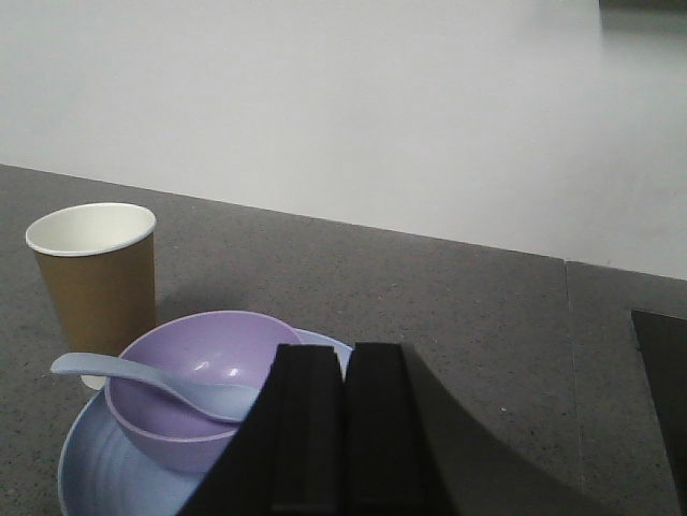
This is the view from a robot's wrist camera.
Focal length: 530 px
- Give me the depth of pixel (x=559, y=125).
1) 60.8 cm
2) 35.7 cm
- 1
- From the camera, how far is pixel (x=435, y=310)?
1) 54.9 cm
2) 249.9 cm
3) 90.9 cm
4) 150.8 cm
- 1
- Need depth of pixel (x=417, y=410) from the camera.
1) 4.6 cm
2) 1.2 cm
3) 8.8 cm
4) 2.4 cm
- 3
